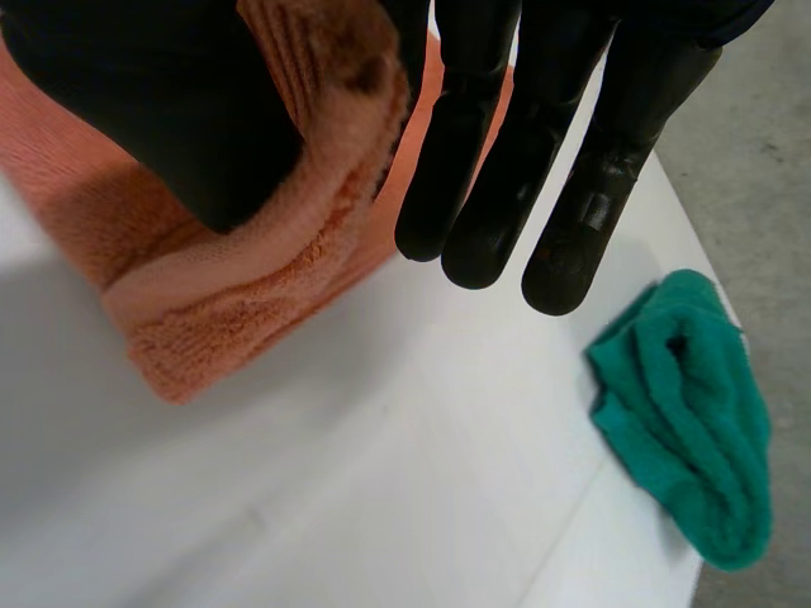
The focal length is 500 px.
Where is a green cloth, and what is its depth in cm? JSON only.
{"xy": [679, 412], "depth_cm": 30.3}
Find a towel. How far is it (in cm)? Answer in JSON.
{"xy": [99, 202], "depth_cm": 17.6}
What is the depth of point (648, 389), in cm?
31.3
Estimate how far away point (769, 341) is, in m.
0.635
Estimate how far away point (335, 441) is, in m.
0.213
